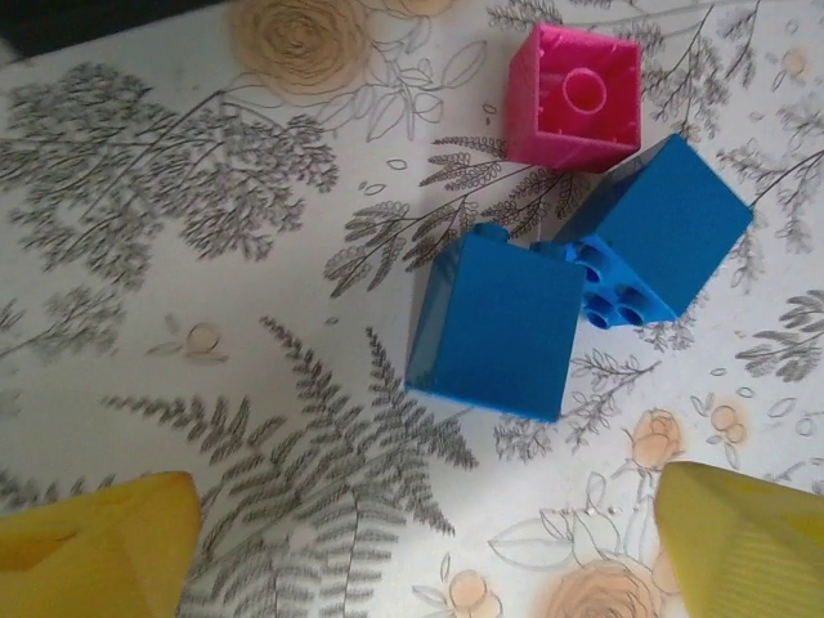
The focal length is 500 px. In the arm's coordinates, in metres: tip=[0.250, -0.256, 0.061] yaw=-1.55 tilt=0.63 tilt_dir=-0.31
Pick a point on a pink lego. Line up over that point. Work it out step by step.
Pink lego: pixel (574, 93)
Going straight down, the gripper lands at: (388, 457)
Error right in the image ≈ 0.049 m
Error up in the image ≈ 0.099 m
Image right, in the arm's axes = (cos(yaw), sin(yaw)) = (cos(-1.55), sin(-1.55)) = (0.021, -1.000)
Image up, in the arm's axes = (-sin(yaw), cos(yaw)) = (1.000, 0.021)
Move = error right · image right + error up · image up = 0.049 · (0.021, -1.000) + 0.099 · (1.000, 0.021) = (0.100, -0.047) m
Target = tip + move = (0.250, -0.256) + (0.100, -0.047) = (0.350, -0.303) m
Distance to move = √(0.100² + (-0.047)²) = 0.110 m
Lined up before moving (within 0.02 m)? 0.110 ≥ 0.02, so no
